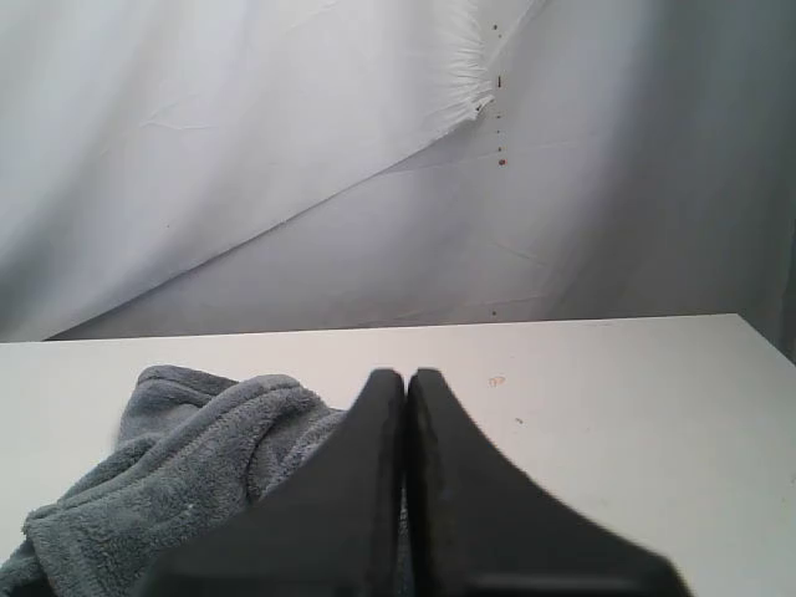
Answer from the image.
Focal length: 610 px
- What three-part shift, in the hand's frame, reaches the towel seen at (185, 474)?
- 12.4 cm to the left; 16.5 cm down; 20.0 cm forward.
